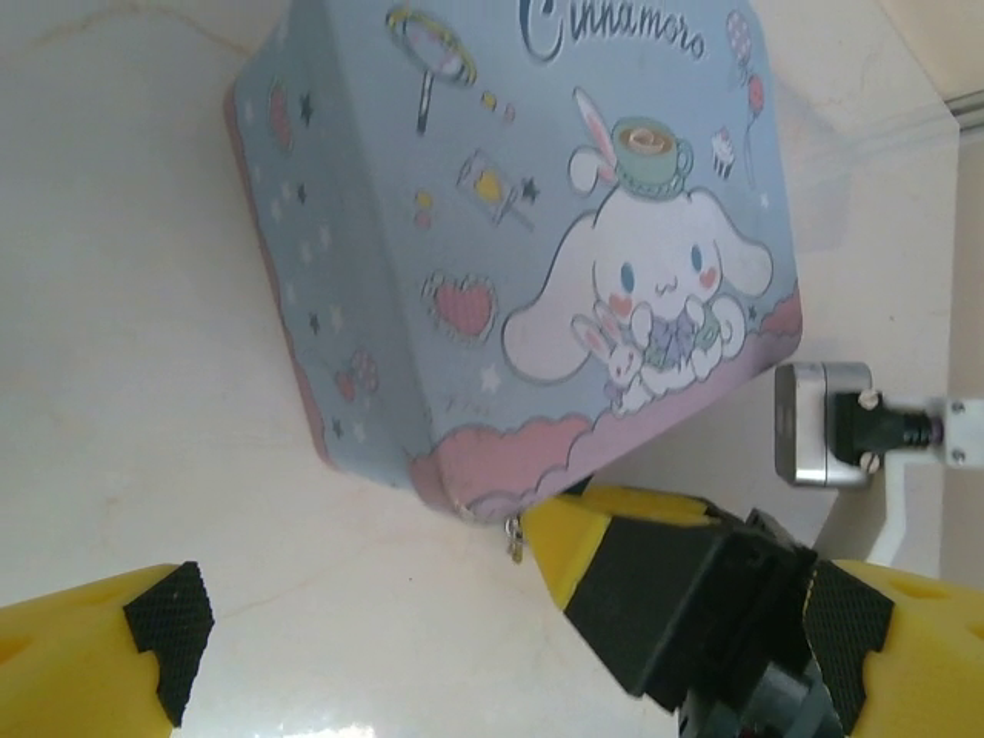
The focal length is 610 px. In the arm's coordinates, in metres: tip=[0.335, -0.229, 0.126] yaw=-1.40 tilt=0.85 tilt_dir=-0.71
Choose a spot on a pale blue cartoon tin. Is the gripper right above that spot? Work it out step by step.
Pale blue cartoon tin: at (520, 208)
Spot straight below the gripper: (259, 504)
Offset right in the image ≈ 0.033 m
Offset up in the image ≈ 0.074 m
Image right, in the arm's axes = (cos(yaw), sin(yaw)) = (cos(-1.40), sin(-1.40)) = (0.170, -0.985)
Image up, in the arm's axes = (-sin(yaw), cos(yaw)) = (0.985, 0.170)
Move = offset right × image right + offset up × image up = 0.033 × (0.170, -0.985) + 0.074 × (0.985, 0.170) = (0.079, -0.020) m
New position = tip + move = (0.335, -0.229) + (0.079, -0.020) = (0.414, -0.249) m
Length of the move = √(0.079² + (-0.020)²) = 0.081 m
Lined up (within 0.02 m)? 0.081 ≥ 0.02, so no
